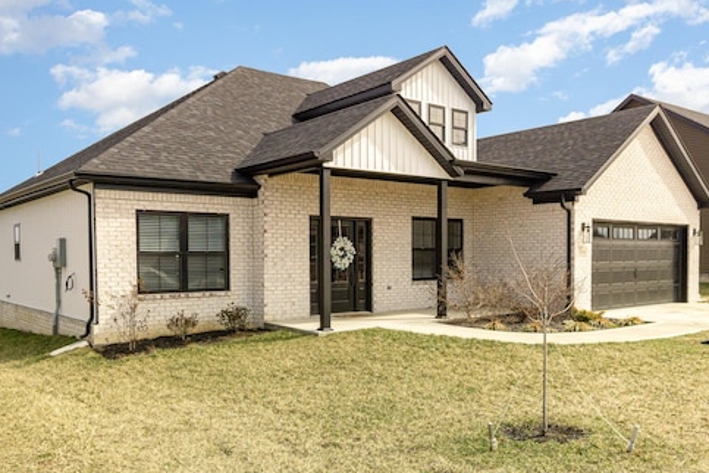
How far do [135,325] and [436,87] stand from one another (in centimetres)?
945

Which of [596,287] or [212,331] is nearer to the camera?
[212,331]

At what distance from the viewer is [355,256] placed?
15.2 metres

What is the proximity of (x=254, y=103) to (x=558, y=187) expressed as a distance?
818 cm

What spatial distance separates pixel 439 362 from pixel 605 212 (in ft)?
29.1

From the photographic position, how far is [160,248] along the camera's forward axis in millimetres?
12508

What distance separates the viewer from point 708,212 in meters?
29.2

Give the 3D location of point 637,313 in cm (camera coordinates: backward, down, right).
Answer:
(-1587, 196, 719)

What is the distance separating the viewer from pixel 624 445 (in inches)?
237

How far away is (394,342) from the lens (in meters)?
10.9

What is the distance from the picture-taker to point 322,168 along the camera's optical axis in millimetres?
11952

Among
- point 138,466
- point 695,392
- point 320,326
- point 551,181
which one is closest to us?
point 138,466

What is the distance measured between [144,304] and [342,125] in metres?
5.22

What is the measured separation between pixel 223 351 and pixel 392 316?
4720 mm

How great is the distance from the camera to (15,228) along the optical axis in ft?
56.6

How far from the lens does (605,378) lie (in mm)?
8708

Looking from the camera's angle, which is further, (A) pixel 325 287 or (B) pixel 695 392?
(A) pixel 325 287

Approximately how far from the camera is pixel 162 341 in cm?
1199

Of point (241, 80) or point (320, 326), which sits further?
point (241, 80)

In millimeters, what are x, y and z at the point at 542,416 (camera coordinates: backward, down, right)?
(-6927, 1979, 2069)

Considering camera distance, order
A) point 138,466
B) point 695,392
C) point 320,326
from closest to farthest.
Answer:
point 138,466 → point 695,392 → point 320,326

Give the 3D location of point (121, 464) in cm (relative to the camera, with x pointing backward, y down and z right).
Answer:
(-598, 214, -219)

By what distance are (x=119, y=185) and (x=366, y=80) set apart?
7291 mm
